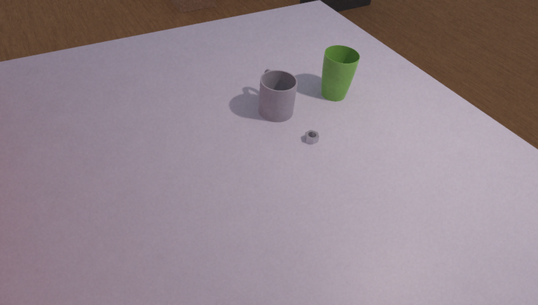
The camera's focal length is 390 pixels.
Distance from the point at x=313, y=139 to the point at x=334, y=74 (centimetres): 16.1 cm
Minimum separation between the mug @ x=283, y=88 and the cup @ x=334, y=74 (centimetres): 7.9 cm
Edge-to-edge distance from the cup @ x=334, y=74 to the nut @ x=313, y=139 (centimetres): 12.8 cm
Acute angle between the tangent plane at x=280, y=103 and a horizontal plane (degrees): 90°
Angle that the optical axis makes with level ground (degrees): 44°
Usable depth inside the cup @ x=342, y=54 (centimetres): 9.5 cm
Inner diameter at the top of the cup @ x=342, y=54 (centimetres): 7.3 cm
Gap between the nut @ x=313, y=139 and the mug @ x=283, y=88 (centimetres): 6.0 cm
